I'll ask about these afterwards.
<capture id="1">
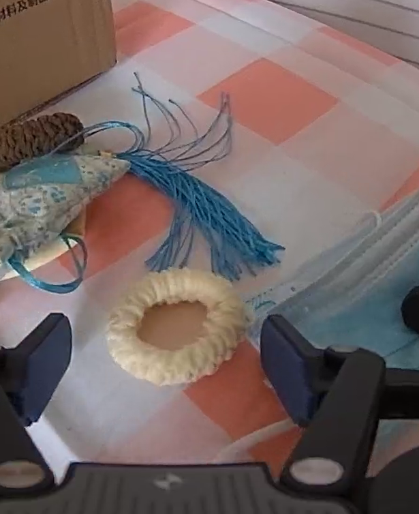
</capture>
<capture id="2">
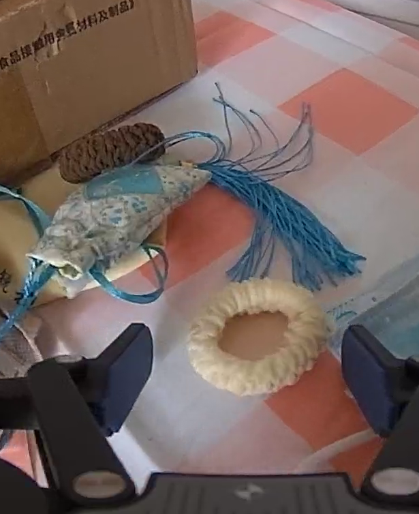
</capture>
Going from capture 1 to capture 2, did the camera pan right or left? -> Left
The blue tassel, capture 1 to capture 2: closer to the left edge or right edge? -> Right edge
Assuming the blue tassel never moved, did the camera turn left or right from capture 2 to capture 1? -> Right
